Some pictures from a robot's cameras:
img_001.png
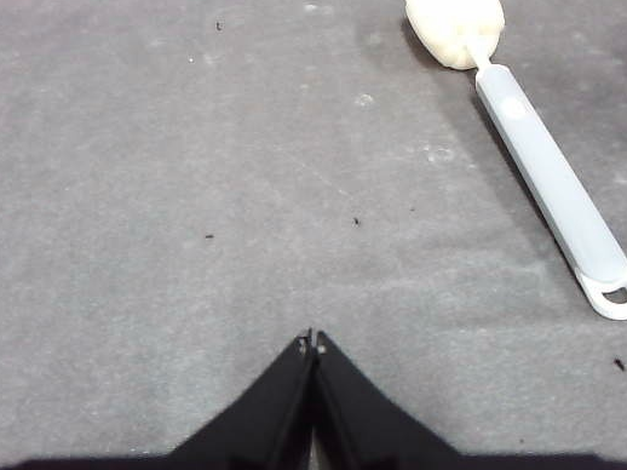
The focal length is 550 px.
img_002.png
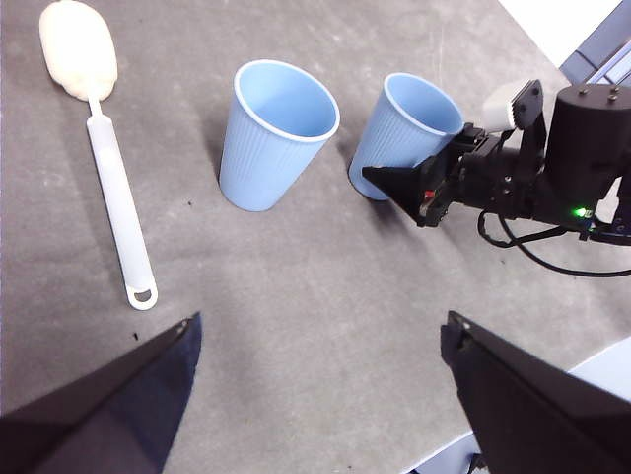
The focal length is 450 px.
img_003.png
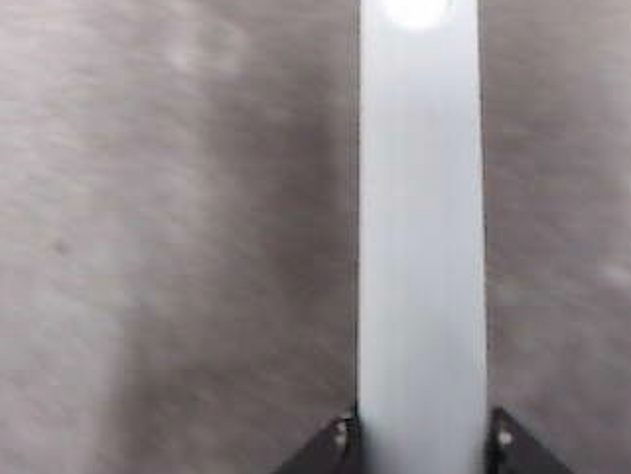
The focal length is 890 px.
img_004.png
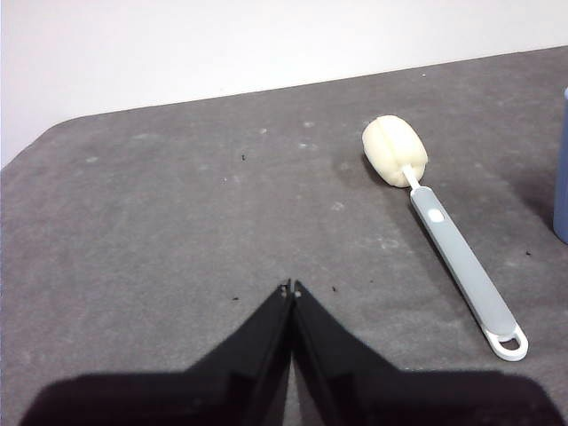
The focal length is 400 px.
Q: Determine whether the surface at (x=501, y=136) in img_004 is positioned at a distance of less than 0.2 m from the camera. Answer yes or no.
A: no
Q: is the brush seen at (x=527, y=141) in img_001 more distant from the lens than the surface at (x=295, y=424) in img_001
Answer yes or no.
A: yes
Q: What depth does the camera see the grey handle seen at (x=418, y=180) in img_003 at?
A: roughly 0.120 m
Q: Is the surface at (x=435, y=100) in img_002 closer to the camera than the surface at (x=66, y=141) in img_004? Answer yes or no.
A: yes
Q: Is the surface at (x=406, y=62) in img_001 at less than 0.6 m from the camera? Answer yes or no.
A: yes
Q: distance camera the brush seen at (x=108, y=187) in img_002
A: roughly 0.334 m
